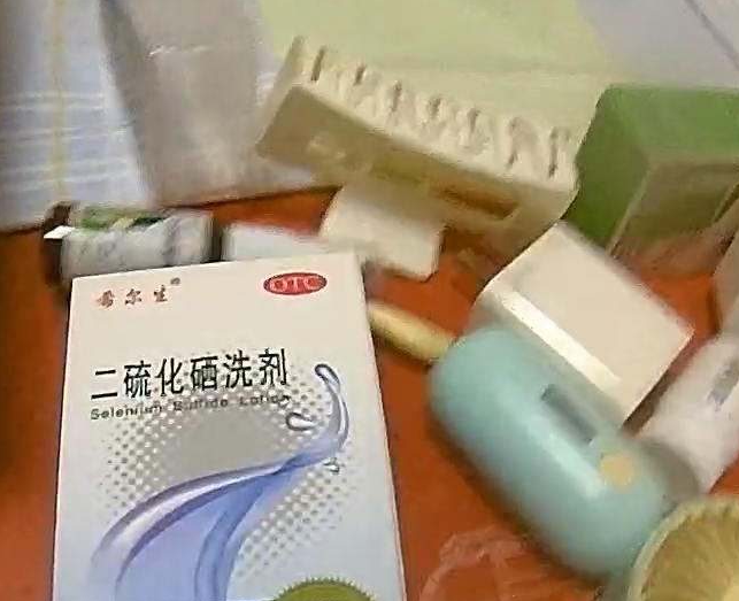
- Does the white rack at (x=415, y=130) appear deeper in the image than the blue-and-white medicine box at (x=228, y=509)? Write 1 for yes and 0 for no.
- 1
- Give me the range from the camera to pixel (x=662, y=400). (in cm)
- 22.2 cm
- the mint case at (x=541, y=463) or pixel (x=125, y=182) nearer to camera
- The mint case at (x=541, y=463)
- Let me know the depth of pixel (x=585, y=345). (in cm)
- 21.8 cm
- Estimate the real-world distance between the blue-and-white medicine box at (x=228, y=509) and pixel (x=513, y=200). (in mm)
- 133 mm
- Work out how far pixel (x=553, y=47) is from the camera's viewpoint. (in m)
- 0.340 m
